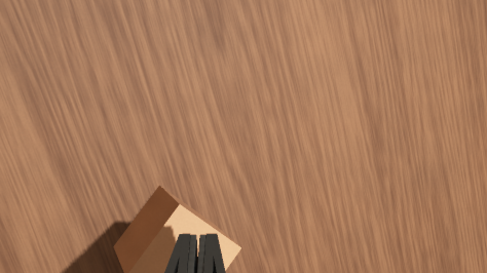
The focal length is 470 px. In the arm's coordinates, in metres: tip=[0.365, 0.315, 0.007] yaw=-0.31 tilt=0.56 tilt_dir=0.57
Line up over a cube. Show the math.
Cube: pixel (159, 237)
Spot straight below the gripper: (175, 223)
Gap right in the picture ≈ -0.006 m
Gap up in the picture ≈ -0.005 m
Picture right, in the arm's axes = (cos(yaw), sin(yaw)) = (cos(-0.31), sin(-0.31)) = (0.952, -0.305)
Picture up, in the arm's axes = (-sin(yaw), cos(yaw)) = (0.305, 0.952)
Move = gap right × picture right + gap up × picture up = -0.006 × (0.952, -0.305) + (-0.005) × (0.305, 0.952) = (-0.007, -0.003) m
Goal = tip + move = (0.365, 0.315) + (-0.007, -0.003) = (0.358, 0.312) m
Length of the move = √((-0.007)² + (-0.003)²) = 0.008 m
Lined up to begin with (within 0.02 m)? 0.008 < 0.02, so yes
